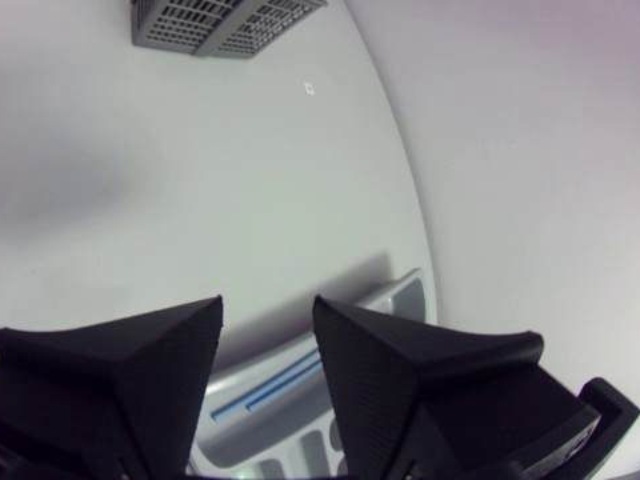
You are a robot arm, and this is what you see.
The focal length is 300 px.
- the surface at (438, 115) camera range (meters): 0.532
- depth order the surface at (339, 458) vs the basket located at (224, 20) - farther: surface at (339, 458)
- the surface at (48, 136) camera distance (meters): 0.140
